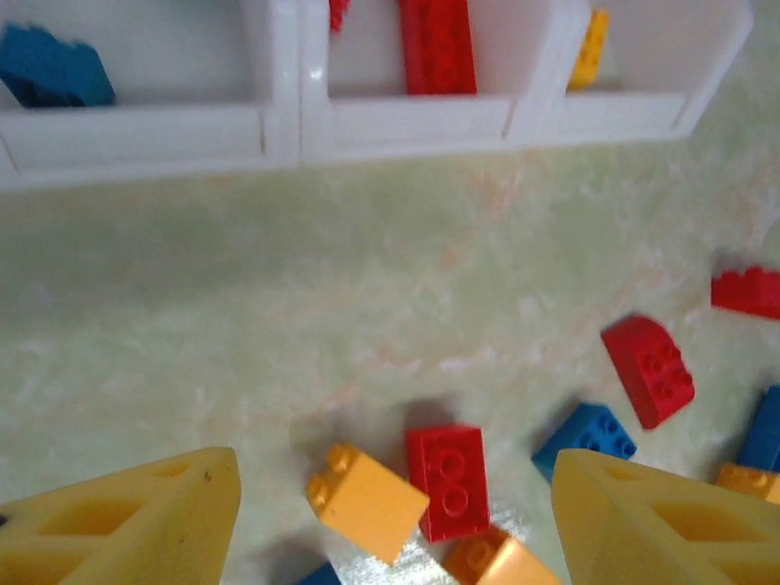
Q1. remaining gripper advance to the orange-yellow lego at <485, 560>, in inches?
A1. 2.4

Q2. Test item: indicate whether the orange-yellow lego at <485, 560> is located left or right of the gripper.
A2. right

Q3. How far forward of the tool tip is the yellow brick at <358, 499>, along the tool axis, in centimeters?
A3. 6.2

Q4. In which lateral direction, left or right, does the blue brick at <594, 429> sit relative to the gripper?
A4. right

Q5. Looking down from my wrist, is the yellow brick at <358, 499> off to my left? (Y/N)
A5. Y

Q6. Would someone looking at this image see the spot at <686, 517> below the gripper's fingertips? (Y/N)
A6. Y

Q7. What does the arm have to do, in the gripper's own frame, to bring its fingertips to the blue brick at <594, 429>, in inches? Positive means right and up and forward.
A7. 4.1, -4.5, 4.7

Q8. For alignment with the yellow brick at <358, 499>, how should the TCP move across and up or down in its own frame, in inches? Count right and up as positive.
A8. -0.6, -3.9

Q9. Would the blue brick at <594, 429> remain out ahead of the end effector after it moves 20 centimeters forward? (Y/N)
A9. N

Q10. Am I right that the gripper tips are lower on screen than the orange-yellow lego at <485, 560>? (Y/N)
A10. N

